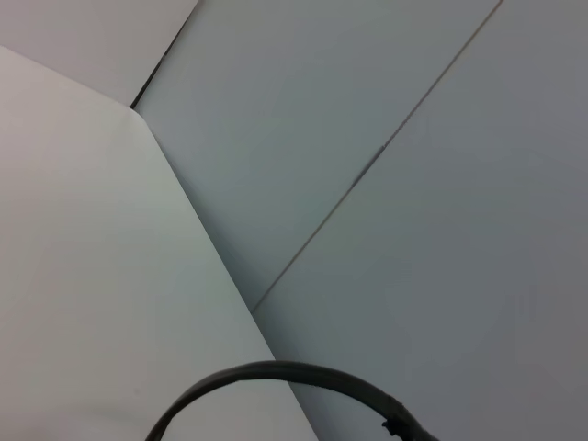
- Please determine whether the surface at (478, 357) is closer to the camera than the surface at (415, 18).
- yes
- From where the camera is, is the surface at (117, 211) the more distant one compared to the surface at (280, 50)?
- no
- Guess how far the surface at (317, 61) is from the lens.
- 588 mm
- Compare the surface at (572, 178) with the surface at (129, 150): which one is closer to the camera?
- the surface at (572, 178)
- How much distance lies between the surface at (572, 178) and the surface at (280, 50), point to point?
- 360 mm
